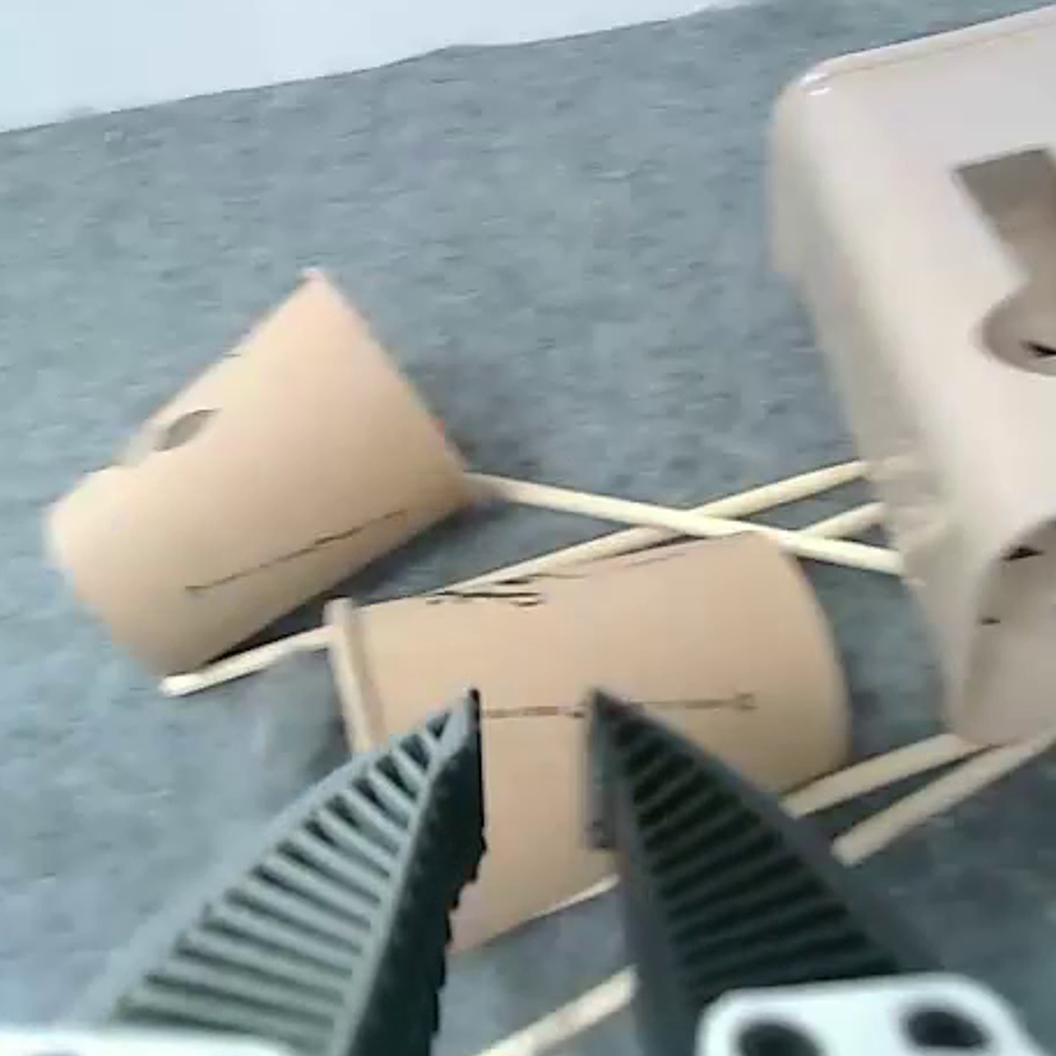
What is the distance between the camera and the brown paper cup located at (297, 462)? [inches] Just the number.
9.6
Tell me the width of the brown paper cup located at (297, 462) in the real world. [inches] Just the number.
2.3
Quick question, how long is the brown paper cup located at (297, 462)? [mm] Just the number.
89
